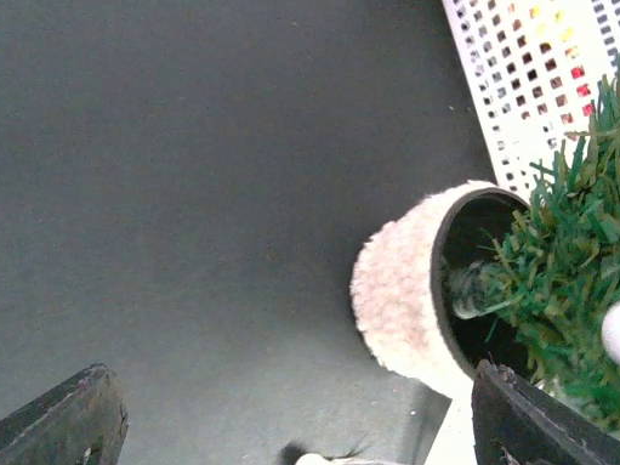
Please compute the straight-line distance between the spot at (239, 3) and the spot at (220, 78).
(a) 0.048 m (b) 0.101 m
a

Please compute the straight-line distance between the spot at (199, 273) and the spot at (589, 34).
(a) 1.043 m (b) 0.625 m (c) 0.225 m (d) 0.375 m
c

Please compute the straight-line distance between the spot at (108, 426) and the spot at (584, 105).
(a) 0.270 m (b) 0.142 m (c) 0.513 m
a

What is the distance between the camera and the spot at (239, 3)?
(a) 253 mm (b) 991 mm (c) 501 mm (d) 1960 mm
a

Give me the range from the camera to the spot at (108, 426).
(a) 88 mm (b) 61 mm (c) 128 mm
a

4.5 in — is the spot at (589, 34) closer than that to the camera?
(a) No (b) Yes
a

